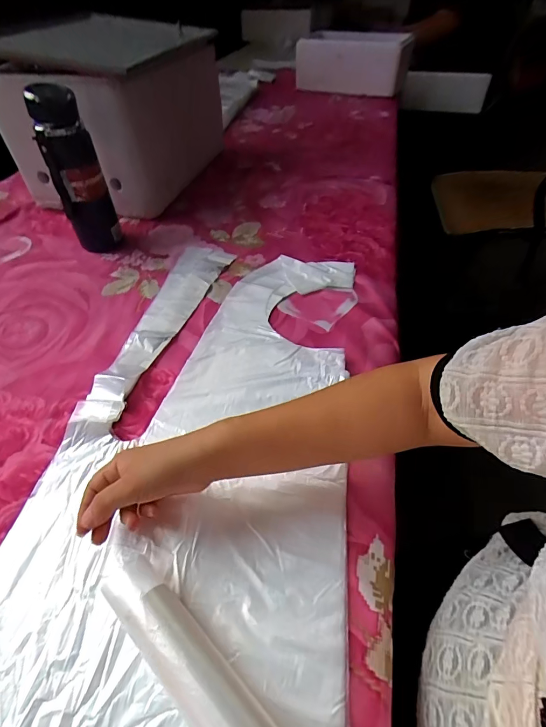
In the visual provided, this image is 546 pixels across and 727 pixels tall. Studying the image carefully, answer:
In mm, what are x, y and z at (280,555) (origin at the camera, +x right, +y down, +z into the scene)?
(7, 174, 344)

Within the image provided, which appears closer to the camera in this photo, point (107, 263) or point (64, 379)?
point (64, 379)

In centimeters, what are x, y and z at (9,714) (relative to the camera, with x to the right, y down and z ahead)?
(-18.7, 24.9, 26.9)

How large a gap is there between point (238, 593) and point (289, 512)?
8.3 cm

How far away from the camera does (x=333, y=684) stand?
0.922 ft

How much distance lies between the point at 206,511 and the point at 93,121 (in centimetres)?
61.3

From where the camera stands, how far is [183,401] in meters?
0.454

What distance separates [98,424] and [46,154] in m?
0.427

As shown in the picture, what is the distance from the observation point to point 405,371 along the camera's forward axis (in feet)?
1.052

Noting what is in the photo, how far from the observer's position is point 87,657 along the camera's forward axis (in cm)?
29.2

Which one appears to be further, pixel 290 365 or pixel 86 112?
pixel 86 112

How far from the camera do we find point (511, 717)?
0.782 ft

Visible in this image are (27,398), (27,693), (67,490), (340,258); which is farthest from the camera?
(340,258)

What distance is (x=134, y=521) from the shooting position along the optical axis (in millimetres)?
339

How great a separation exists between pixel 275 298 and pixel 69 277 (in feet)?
1.156

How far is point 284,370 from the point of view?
0.487 meters

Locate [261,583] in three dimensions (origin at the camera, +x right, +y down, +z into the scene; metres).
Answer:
(-0.010, 0.191, 0.329)

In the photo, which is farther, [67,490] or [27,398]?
[27,398]

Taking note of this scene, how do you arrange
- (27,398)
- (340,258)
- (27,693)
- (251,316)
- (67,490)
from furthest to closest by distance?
(340,258) > (251,316) > (27,398) > (67,490) > (27,693)

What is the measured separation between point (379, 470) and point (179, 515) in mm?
204

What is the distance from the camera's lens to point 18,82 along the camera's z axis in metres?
0.552

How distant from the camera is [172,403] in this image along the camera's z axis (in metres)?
0.452

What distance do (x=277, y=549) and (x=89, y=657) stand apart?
166 millimetres
